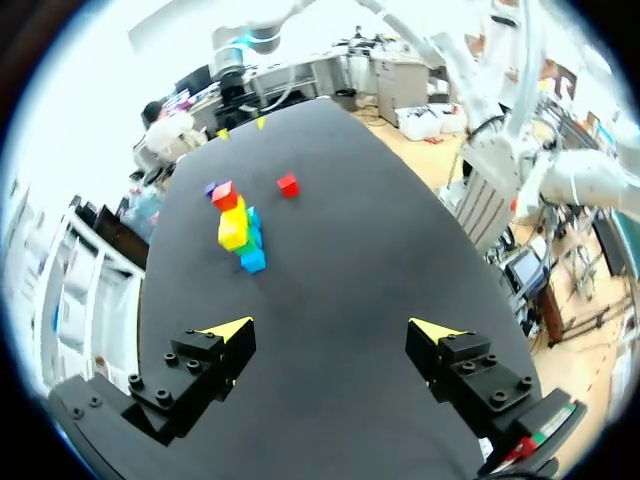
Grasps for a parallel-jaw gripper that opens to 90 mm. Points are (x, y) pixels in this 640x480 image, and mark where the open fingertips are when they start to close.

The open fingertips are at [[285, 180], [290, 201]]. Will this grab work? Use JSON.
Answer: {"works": true}

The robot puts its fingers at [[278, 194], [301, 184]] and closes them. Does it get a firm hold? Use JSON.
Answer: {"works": true}

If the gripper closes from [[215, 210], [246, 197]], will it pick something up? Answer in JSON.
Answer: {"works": true}

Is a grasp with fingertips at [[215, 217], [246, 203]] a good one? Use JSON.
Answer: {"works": true}

